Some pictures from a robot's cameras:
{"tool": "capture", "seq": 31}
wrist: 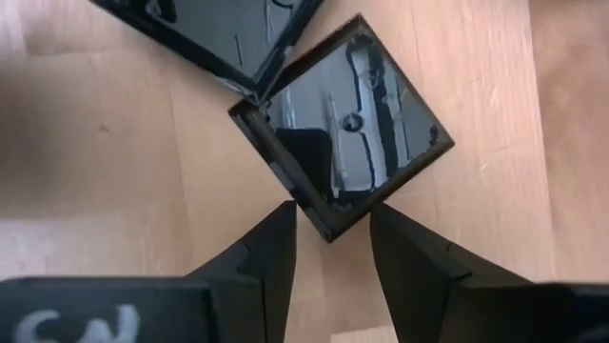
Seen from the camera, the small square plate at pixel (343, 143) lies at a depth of 0.117 m.
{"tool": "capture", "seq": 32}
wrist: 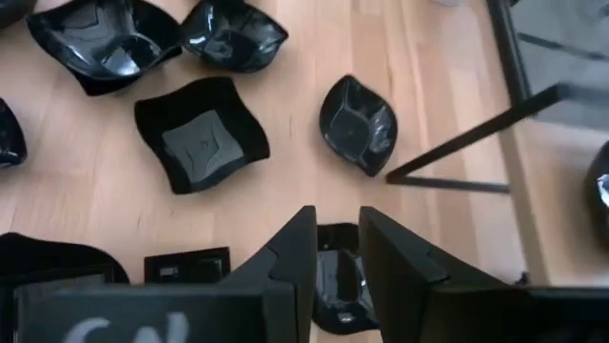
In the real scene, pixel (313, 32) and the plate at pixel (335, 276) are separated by 0.274 m, point to point.
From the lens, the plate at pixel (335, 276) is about 0.266 m away.
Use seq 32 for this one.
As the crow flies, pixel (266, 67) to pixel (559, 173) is 0.272 m.
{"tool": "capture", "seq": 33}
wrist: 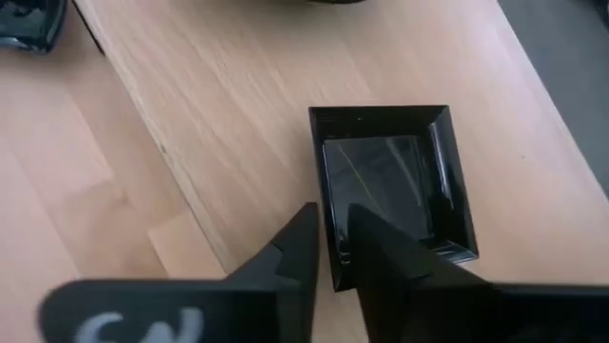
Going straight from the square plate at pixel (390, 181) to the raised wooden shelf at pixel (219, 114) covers 0.072 m.
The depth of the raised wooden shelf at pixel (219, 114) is 0.119 m.
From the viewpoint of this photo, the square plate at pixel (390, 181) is 0.122 m away.
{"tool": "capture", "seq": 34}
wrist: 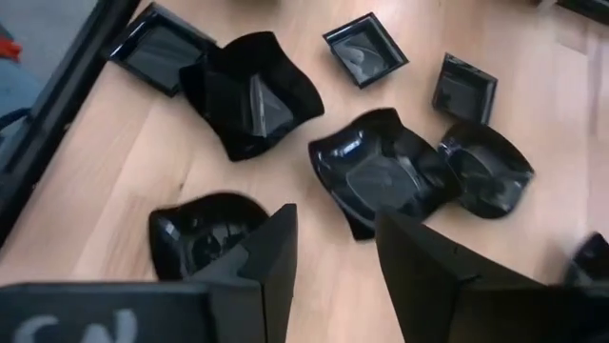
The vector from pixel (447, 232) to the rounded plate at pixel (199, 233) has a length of 0.217 m.
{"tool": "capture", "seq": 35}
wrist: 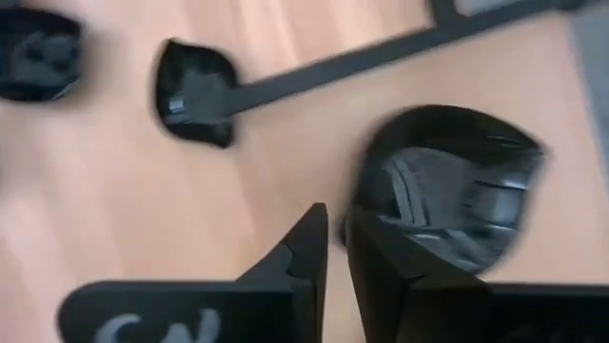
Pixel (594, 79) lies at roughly 0.186 m from the camera.
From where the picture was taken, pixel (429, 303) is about 0.050 m away.
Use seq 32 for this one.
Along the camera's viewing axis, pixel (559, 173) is 0.207 m out.
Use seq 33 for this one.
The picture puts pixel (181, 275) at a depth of 0.237 m.
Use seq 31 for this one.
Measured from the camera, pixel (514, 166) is 0.123 m away.
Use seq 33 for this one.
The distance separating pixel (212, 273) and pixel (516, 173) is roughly 0.216 m.
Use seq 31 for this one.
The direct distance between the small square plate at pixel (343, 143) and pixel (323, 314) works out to 0.066 m.
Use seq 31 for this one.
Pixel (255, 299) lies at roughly 0.055 m from the camera.
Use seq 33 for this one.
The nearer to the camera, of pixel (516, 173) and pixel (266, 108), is pixel (266, 108).
